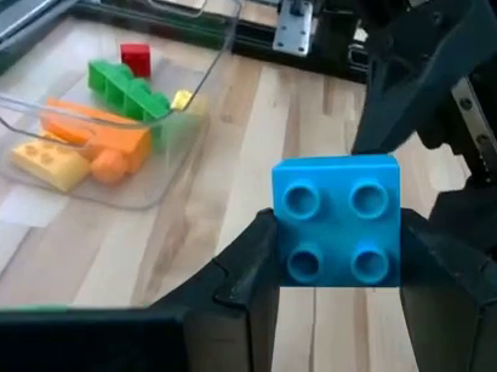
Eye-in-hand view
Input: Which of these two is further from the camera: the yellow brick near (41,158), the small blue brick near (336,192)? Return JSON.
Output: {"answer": "yellow brick"}
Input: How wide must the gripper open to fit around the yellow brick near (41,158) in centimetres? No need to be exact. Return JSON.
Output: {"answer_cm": 3}
